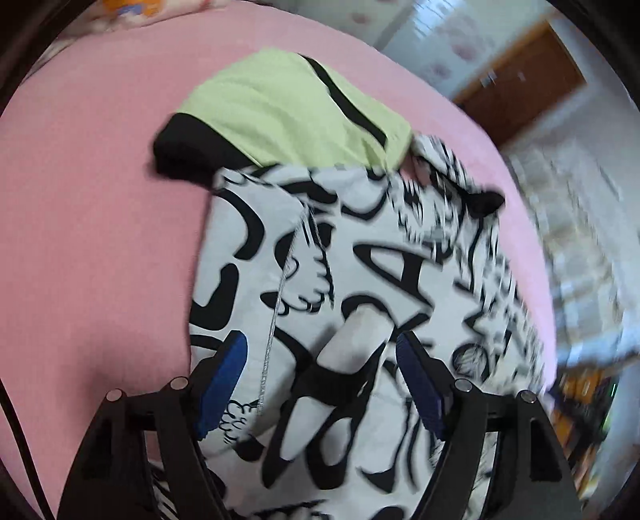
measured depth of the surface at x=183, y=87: 24.7 centimetres.
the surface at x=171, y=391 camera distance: 6.4 centimetres.
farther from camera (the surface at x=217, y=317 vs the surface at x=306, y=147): The surface at x=306, y=147.
